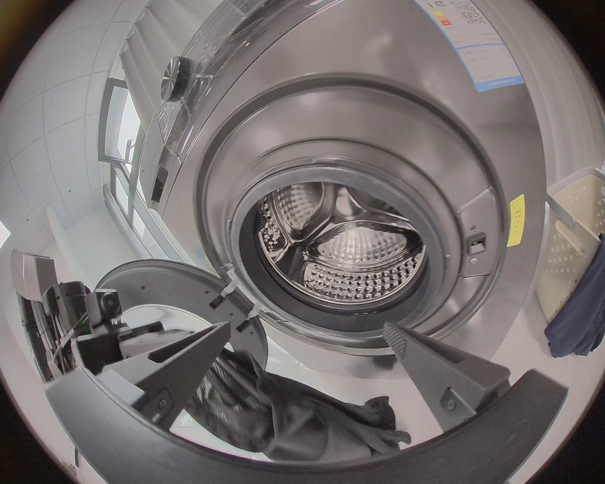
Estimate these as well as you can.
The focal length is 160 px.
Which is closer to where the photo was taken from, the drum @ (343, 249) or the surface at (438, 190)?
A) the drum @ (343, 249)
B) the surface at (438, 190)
B
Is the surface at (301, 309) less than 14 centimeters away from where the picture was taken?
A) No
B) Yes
A
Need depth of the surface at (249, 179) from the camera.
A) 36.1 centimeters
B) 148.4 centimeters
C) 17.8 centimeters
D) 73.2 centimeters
C
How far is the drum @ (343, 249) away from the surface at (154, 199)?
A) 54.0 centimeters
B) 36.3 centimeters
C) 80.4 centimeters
A
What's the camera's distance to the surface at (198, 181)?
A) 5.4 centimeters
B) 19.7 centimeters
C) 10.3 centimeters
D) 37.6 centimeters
B
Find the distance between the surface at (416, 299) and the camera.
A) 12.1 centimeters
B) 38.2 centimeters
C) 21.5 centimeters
C
